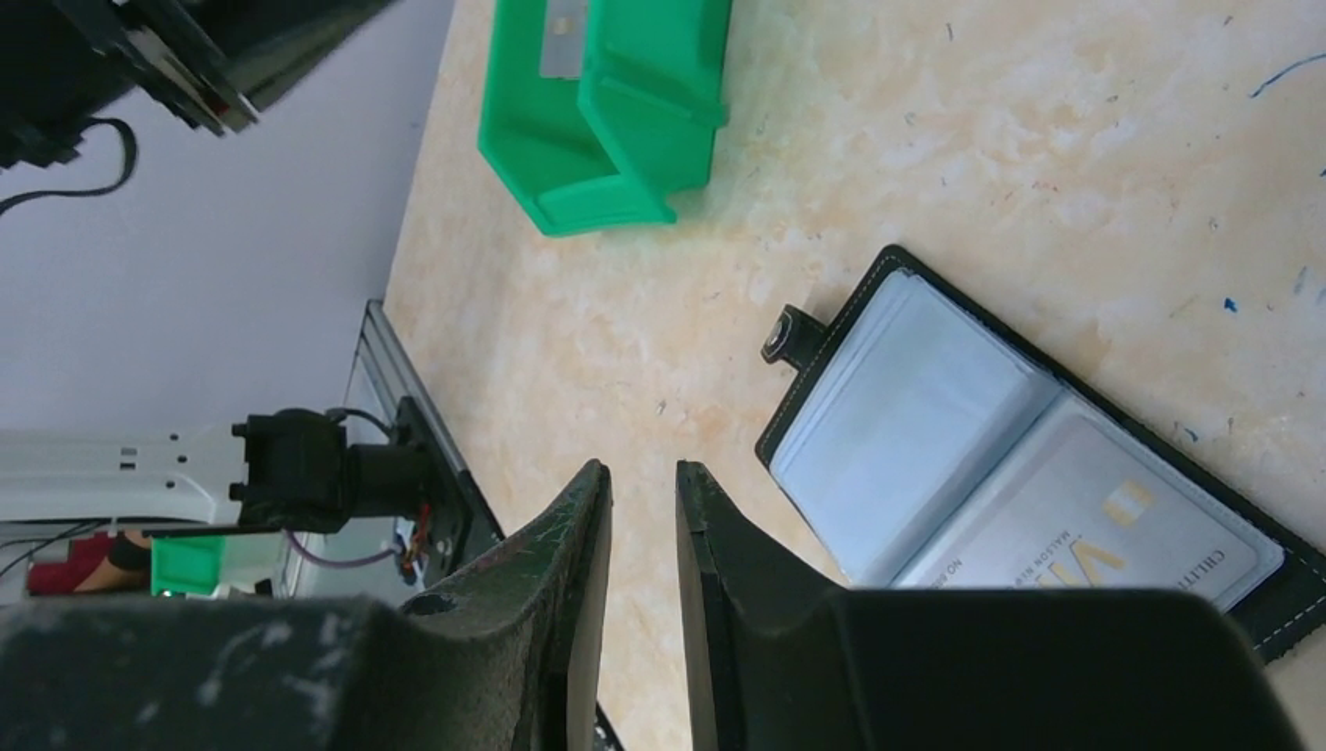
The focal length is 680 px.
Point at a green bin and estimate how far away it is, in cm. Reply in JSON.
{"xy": [646, 105], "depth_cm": 30.5}
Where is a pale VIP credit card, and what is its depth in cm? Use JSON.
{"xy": [1084, 515], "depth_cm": 18.6}
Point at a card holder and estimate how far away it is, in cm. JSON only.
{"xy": [1278, 610], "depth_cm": 15.5}
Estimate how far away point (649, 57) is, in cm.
30.2
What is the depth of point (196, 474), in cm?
45.6
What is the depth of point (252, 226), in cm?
70.3
